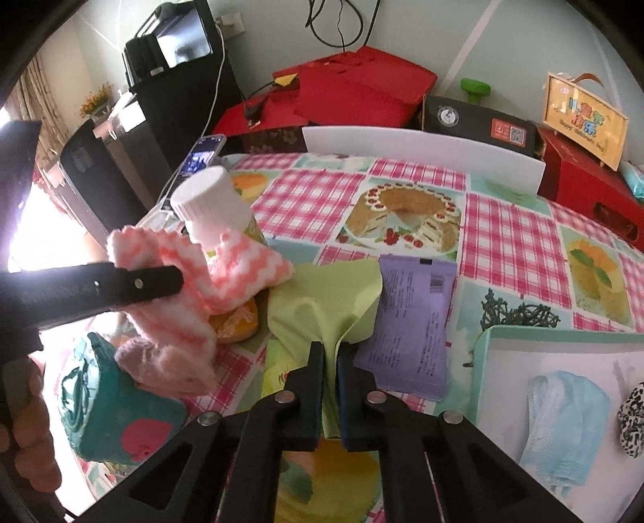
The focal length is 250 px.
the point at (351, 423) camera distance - 0.07 metres
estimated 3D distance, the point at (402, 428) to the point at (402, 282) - 0.13 metres
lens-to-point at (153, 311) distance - 0.11 metres
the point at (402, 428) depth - 0.06 metres
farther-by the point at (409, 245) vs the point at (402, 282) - 0.03 metres
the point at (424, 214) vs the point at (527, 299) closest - The point at (527, 299)
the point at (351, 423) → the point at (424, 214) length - 0.22 metres
